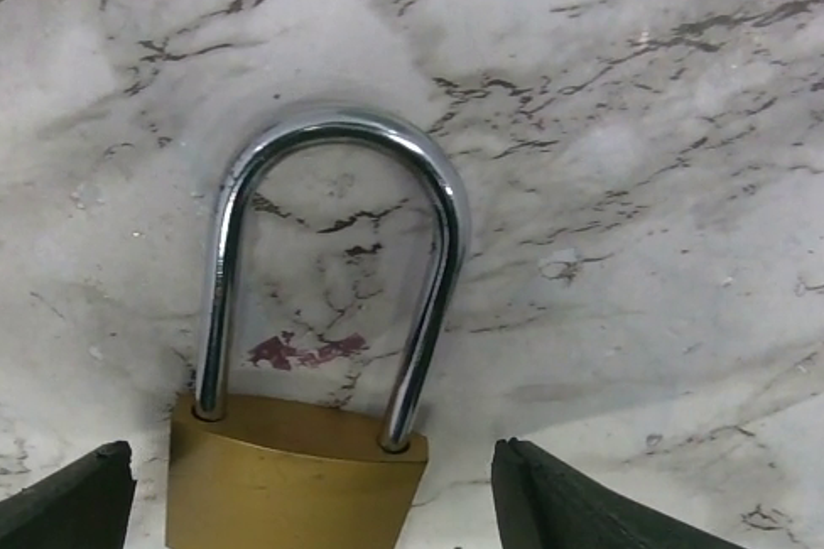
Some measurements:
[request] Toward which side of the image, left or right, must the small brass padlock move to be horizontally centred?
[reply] right
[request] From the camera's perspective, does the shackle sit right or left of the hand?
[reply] right
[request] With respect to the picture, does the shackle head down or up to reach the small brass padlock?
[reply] down
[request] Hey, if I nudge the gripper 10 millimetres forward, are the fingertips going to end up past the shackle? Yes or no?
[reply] no
